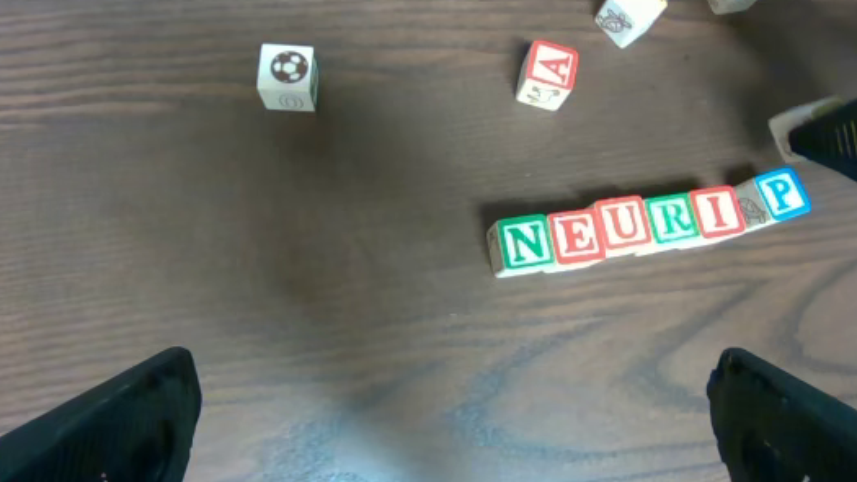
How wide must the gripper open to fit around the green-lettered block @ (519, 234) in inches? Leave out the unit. 1.3
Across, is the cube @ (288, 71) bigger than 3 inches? no
